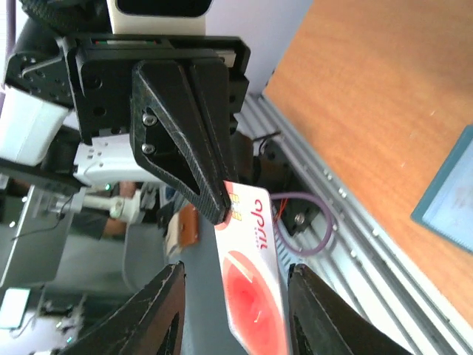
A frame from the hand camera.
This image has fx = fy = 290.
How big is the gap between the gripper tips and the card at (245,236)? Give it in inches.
about 1 inch

